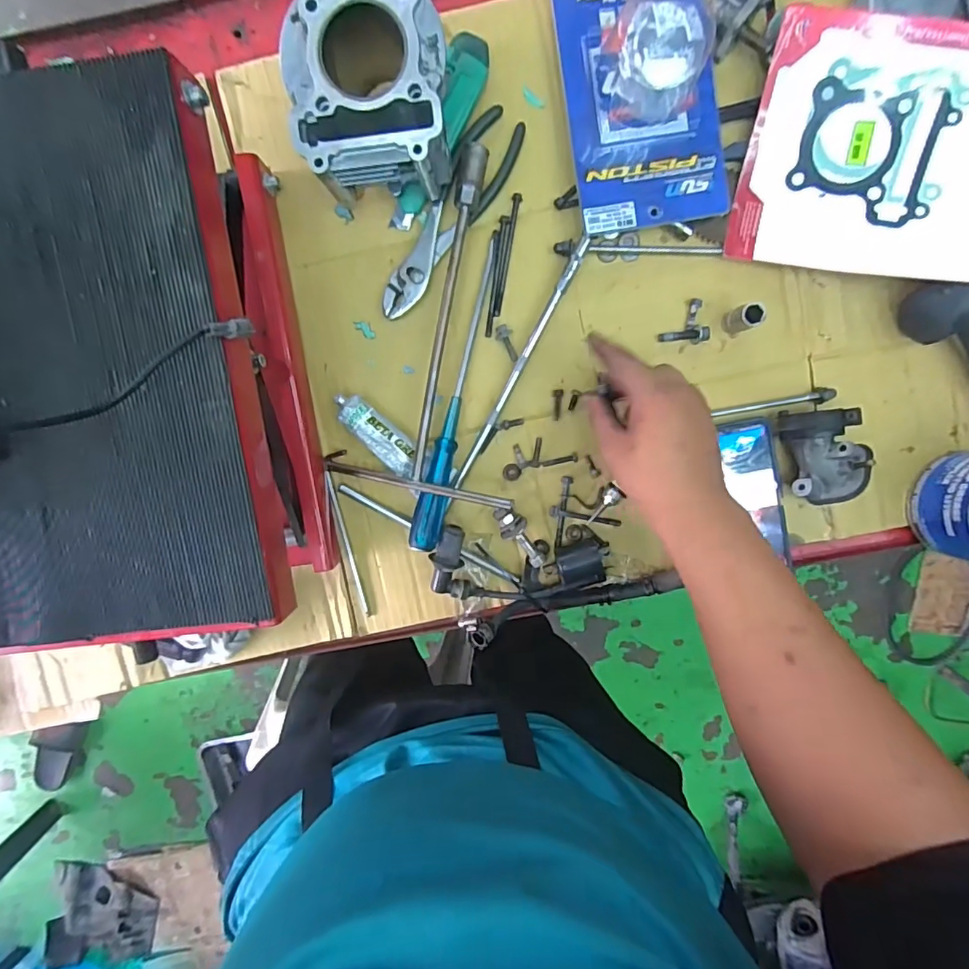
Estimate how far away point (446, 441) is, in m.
0.451
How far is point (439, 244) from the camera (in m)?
0.447
